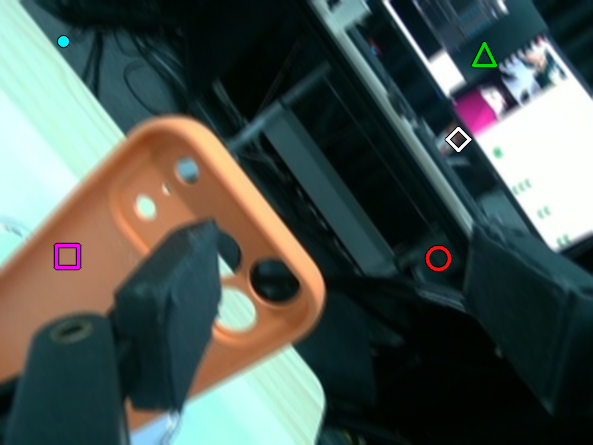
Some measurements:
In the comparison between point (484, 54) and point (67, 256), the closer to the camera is point (67, 256).
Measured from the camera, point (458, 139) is 138.7 centimeters away.
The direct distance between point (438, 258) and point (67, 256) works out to 195.6 centimeters.
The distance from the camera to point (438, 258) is 193.3 centimeters.
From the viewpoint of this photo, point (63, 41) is 136.7 centimeters away.
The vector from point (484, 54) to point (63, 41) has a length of 138.8 centimeters.
